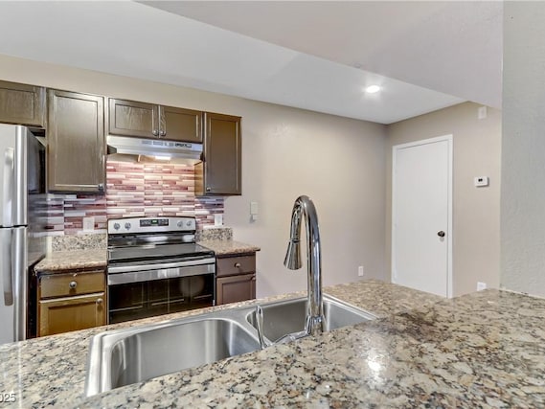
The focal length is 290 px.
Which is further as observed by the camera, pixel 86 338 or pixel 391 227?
pixel 391 227

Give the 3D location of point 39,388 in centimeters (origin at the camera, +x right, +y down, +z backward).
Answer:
(-48, 38, -60)

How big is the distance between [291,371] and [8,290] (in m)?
2.05

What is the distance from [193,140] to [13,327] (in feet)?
5.79

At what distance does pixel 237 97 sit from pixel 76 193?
5.79 feet

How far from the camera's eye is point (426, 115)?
3623mm

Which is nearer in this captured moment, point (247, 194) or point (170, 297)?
point (170, 297)

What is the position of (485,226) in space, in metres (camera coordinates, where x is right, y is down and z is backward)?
(2.17, 0.23, -3.03)

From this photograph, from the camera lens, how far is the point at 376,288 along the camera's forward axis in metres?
1.38

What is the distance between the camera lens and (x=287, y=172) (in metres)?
3.42

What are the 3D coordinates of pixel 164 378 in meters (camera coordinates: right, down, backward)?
(-0.14, 0.23, -0.38)

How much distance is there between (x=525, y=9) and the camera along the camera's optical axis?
0.66 metres

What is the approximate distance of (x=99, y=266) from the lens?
1.96 m

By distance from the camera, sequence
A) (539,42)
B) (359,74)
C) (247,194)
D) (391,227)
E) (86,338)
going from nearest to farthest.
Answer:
(539,42), (86,338), (359,74), (247,194), (391,227)

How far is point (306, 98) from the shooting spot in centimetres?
312

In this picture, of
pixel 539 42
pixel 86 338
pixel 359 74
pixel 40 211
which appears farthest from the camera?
pixel 359 74

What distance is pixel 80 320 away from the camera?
1.93 m

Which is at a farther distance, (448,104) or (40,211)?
(448,104)

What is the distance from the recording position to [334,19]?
1.45m

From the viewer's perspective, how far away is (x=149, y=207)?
2.74 m

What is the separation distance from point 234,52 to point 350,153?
7.18 feet

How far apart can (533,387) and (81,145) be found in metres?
2.64

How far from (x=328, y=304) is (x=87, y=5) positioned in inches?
80.6
